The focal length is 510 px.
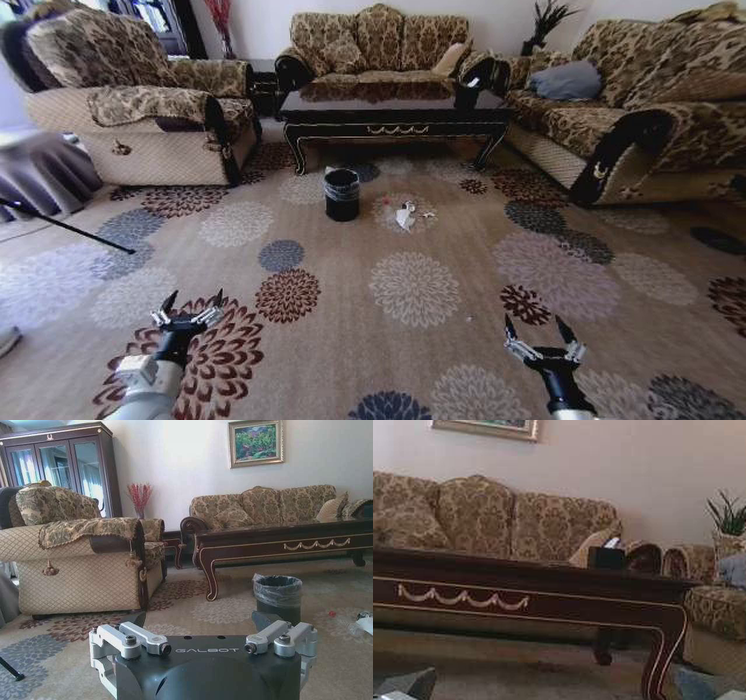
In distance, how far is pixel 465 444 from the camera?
375.3 cm

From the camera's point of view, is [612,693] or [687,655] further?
[687,655]

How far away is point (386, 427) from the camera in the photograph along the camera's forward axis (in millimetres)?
3630

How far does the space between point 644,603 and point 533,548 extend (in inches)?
66.97

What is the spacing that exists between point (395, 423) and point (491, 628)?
5.935 feet

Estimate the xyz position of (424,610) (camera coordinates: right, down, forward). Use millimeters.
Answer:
(-467, 173, 1717)

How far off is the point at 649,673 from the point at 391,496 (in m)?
2.218

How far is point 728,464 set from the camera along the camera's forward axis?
4166mm

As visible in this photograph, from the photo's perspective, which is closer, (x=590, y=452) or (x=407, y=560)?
(x=407, y=560)

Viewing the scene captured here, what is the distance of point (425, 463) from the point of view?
3.701m

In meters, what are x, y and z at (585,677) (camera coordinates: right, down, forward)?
(0.115, 0.533, 2.299)

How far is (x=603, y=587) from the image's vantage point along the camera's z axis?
1.845 meters

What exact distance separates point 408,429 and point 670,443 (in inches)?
79.81

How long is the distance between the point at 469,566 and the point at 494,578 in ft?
0.327

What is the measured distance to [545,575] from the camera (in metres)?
1.793

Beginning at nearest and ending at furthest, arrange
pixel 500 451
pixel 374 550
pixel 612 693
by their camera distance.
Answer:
1. pixel 374 550
2. pixel 612 693
3. pixel 500 451

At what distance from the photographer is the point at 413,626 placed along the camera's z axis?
2.844 metres

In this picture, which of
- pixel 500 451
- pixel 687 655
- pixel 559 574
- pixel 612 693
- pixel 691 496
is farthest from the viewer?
pixel 691 496

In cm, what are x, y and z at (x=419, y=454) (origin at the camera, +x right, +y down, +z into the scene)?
(-103.2, -78.3, 368.9)

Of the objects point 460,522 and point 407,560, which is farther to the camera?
point 460,522

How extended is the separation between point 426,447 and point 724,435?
236.5 centimetres

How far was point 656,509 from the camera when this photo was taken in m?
4.055

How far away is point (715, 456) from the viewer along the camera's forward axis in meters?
4.141
